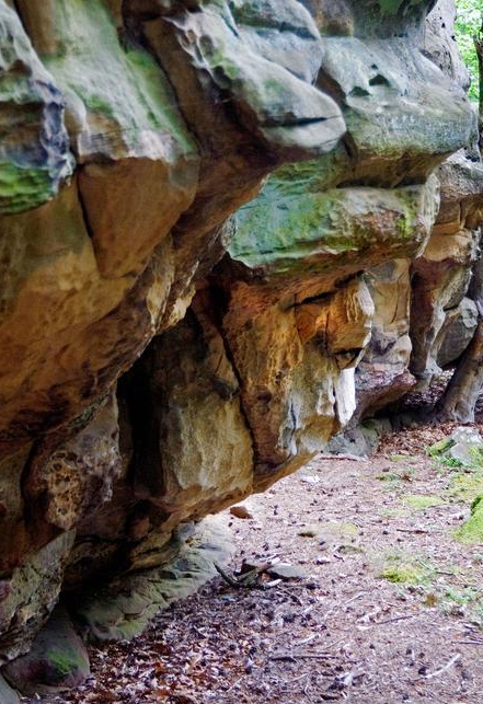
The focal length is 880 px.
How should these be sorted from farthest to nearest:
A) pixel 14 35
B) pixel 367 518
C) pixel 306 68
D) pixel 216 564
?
pixel 367 518 → pixel 216 564 → pixel 306 68 → pixel 14 35

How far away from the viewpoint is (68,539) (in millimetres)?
7640

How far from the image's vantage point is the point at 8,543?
6.19 m

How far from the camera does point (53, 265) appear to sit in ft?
12.9

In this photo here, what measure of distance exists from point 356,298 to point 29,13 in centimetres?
468

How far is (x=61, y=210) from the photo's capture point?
3.82 m

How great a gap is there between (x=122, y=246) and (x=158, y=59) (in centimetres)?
86

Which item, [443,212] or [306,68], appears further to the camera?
[443,212]

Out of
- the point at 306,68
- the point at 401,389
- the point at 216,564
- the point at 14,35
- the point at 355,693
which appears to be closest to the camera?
the point at 14,35

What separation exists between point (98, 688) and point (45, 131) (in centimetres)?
581

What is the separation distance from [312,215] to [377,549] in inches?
237

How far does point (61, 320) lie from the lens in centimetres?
430

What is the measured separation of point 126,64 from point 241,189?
36.6 inches

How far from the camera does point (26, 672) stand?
7.64 m

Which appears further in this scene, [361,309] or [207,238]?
[361,309]

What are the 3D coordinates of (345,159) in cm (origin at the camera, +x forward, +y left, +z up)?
(633, -74, 137)

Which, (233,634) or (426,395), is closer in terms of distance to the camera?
(233,634)

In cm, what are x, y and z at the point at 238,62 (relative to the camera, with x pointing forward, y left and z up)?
(403, 1, 131)

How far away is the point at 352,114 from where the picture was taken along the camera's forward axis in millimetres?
6208

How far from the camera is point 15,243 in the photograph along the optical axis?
382cm

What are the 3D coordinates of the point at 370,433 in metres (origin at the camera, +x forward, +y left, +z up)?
(17.96, -2.64, -1.66)

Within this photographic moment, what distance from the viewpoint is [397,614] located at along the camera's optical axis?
29.9 ft

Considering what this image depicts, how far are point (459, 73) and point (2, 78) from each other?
11.7 metres
